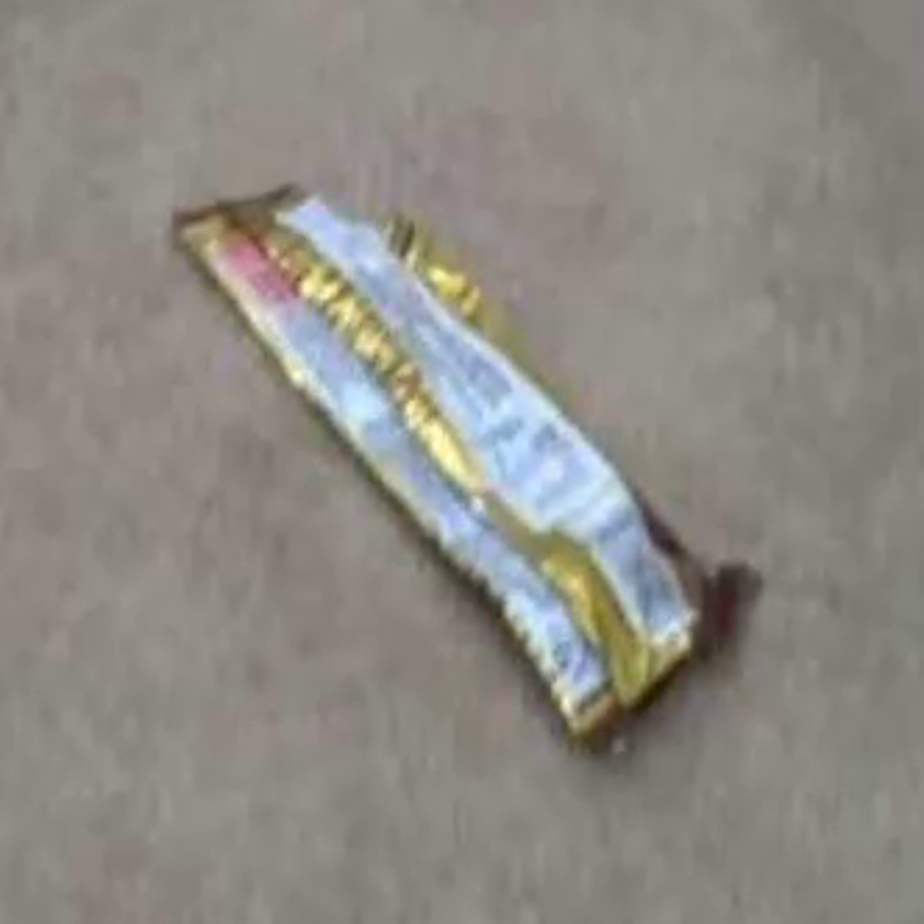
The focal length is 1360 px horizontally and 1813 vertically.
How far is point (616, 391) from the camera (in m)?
0.451
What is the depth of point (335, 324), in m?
0.431
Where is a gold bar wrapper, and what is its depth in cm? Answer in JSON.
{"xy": [371, 313], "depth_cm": 43.6}
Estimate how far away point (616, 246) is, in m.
0.505
